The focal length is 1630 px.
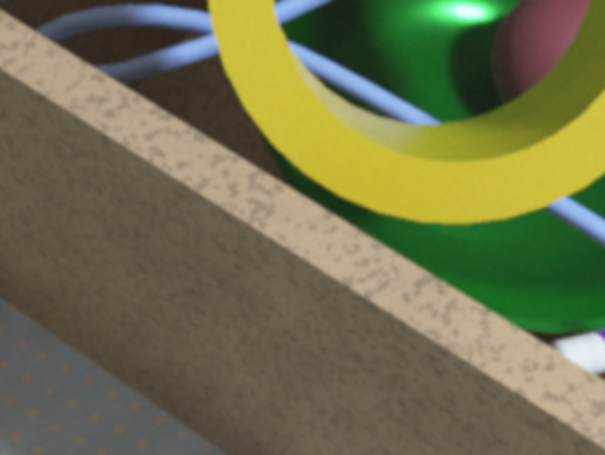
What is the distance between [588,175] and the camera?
0.335 metres

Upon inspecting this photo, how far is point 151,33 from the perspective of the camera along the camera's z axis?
532 millimetres

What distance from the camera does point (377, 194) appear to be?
0.334 meters

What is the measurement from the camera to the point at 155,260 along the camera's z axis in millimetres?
376

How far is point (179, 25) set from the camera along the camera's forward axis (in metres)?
0.415

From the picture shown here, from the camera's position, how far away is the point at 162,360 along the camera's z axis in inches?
17.41

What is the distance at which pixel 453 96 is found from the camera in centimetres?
46.6

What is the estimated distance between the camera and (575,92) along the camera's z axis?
34.8 centimetres
